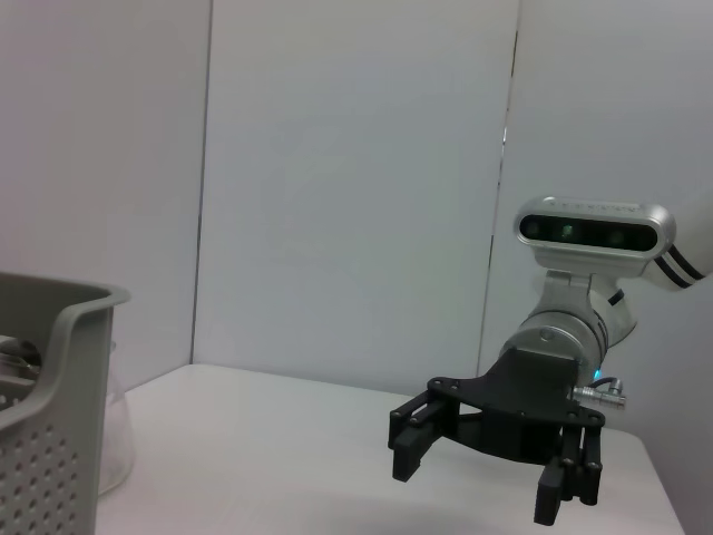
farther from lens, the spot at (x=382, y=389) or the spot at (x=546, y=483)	The spot at (x=382, y=389).
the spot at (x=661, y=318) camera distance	83 cm.
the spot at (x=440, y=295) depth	88 cm.
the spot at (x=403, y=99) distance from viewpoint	87 cm.
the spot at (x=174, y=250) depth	88 cm.
